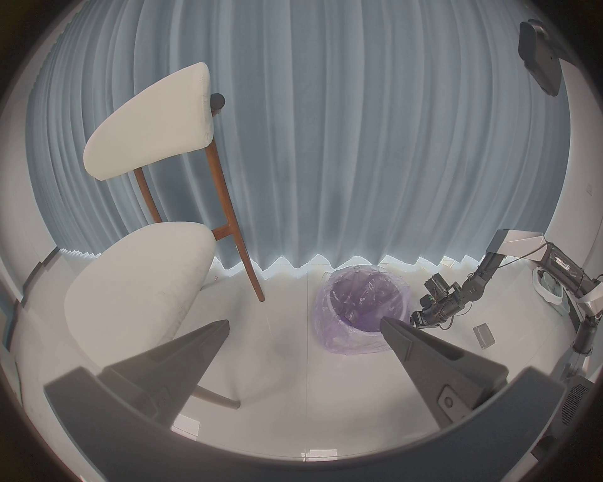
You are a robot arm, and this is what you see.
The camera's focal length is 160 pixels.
Estimate depth: the surface at (323, 186). Measure in inches. Answer: 24.9
Tell me how far it is between the surface at (253, 241) and the surface at (215, 205). Measure in inches. Answer: 8.5
How far does the surface at (330, 108) lie from the point of view of this shot (inches)? Answer: 17.4
10 in — is the surface at (316, 213) closer than that to the camera? Reply YES or NO. Answer: NO
What's the camera depth reading for the surface at (253, 241) (inches)? Answer: 26.9
How far off is the surface at (215, 205) from whoever took this picture (inches)? Answer: 23.8
Who's farther from the camera here, the surface at (241, 297) or the surface at (348, 303)? Answer: surface at (241, 297)
